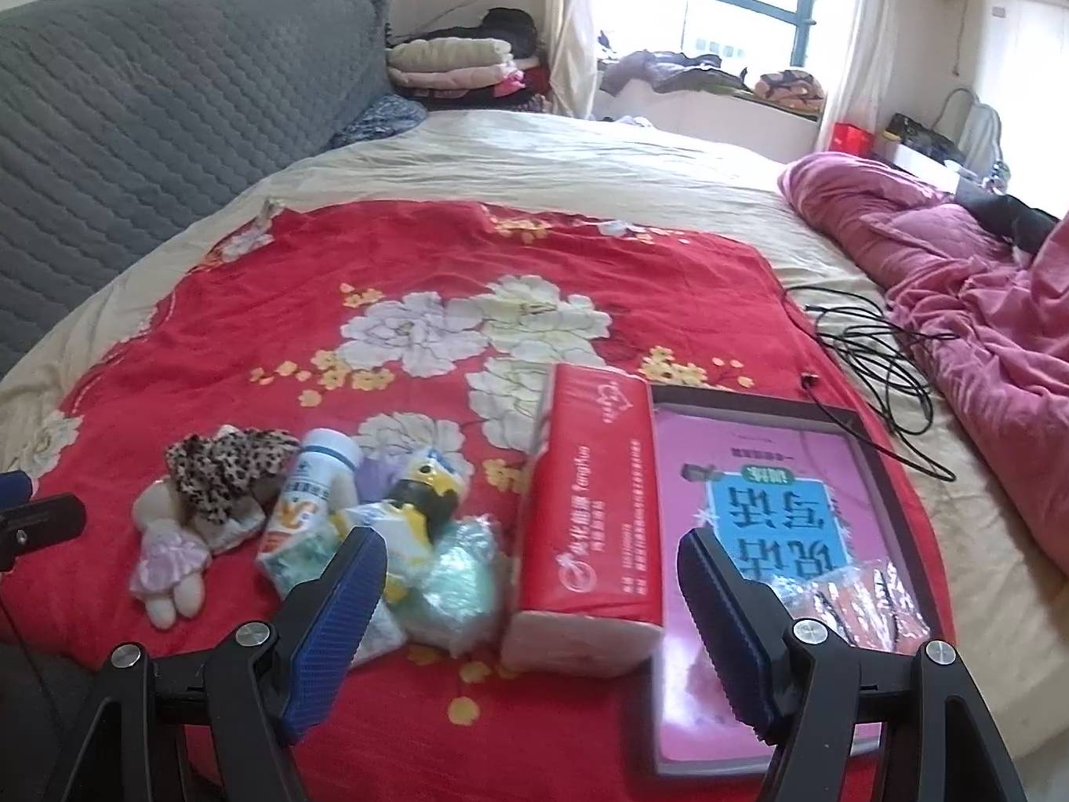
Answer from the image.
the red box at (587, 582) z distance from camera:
212 millimetres
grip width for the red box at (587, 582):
72 millimetres
